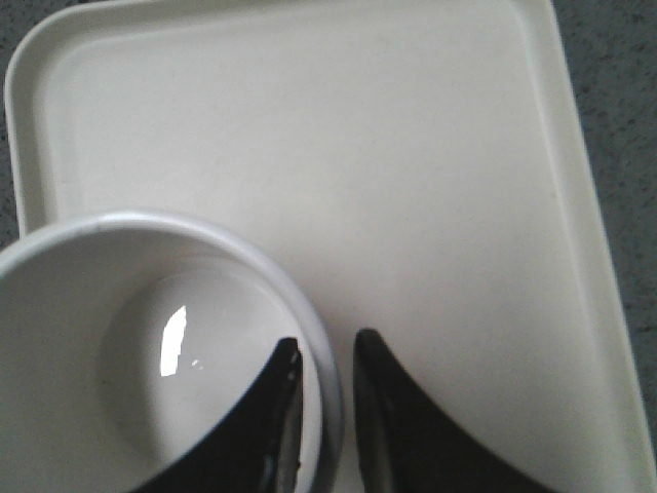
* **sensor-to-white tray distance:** 8.3 in.
